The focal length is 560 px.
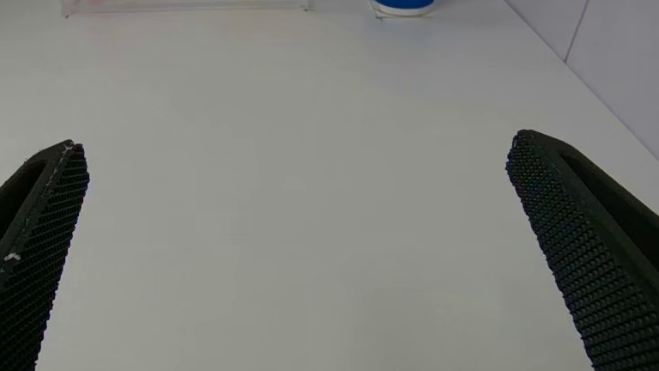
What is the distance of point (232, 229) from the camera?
299mm

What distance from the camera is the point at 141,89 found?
1.330ft

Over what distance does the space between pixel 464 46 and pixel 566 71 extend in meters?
0.081

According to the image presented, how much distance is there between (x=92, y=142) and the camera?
352mm

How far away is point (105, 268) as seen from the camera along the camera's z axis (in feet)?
0.887

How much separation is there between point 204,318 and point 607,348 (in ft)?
0.625

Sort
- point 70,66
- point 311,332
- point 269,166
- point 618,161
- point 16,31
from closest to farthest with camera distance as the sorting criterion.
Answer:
point 311,332 → point 269,166 → point 618,161 → point 70,66 → point 16,31

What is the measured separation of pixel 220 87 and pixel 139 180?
0.119m

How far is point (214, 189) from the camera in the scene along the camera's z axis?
1.062 feet

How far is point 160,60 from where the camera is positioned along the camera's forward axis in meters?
0.443

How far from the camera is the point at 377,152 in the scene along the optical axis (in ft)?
1.193

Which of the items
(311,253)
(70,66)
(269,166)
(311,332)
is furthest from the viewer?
(70,66)

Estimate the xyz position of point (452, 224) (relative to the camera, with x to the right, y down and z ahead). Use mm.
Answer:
(65, 21, 315)

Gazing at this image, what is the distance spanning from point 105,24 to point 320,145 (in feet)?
0.874

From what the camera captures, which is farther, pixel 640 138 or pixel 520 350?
pixel 640 138

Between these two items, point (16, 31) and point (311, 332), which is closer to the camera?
point (311, 332)

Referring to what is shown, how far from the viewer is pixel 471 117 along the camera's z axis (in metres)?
0.402

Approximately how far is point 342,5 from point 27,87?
0.987 feet

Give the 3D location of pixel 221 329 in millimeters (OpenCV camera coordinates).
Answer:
(-49, 65, 250)

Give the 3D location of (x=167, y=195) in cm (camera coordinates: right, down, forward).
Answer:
(-9.4, 0.6, 31.6)

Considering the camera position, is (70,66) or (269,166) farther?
(70,66)

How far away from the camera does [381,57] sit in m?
0.464

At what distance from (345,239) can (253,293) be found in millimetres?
60
